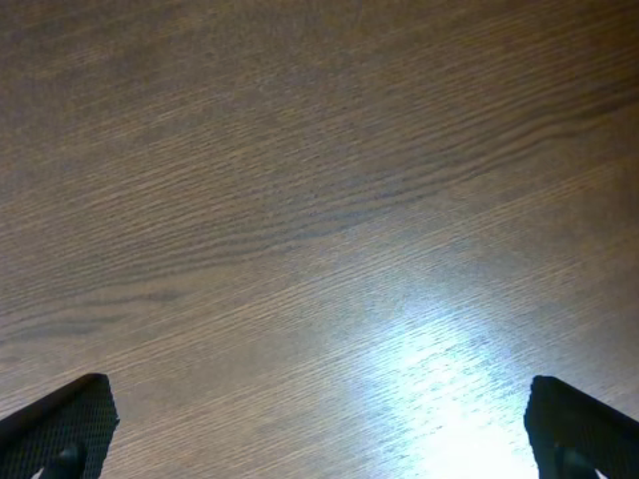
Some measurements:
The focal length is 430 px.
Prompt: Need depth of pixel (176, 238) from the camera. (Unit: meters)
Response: Approximately 0.244 m

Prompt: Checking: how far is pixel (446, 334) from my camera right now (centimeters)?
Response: Approximately 28.3 cm

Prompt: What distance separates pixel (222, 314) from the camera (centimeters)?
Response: Approximately 25.6 cm

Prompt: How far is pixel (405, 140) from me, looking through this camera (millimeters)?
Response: Approximately 256 mm

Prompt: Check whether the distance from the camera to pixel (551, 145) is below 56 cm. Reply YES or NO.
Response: YES

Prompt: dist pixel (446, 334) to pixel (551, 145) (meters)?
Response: Approximately 0.138 m

